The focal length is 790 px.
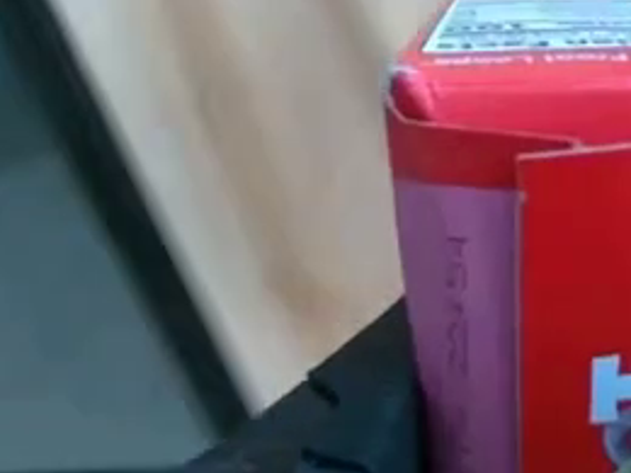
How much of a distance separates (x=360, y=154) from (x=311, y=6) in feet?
0.159

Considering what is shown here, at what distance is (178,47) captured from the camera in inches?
10.32

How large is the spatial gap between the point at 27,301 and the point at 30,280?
33 millimetres

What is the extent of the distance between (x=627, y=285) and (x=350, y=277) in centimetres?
21.2

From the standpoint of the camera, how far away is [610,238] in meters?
0.059

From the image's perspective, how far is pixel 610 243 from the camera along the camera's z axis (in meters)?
0.059

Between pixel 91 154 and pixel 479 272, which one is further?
pixel 91 154

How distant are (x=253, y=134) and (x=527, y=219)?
210 millimetres

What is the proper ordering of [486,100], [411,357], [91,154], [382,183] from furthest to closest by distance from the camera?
1. [91,154]
2. [382,183]
3. [411,357]
4. [486,100]

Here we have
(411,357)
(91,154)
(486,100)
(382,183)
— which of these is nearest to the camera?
(486,100)

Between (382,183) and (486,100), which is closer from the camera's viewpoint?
(486,100)

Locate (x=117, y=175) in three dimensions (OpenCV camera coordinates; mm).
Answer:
(-63, -21, 283)

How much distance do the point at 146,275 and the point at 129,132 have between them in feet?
0.165

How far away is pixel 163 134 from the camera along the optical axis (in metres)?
0.274

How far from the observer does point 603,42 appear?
6.7 cm

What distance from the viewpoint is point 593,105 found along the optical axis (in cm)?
5.7

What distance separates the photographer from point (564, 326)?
6.2 cm

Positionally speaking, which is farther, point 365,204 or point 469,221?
point 365,204

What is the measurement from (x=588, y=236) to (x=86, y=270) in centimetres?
107.8

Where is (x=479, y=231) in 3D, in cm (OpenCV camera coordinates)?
(1.3, 0.0, 6.2)

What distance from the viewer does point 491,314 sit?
0.064 meters

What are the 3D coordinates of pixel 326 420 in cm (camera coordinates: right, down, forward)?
(0.1, 1.5, 6.9)

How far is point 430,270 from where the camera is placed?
0.221 ft
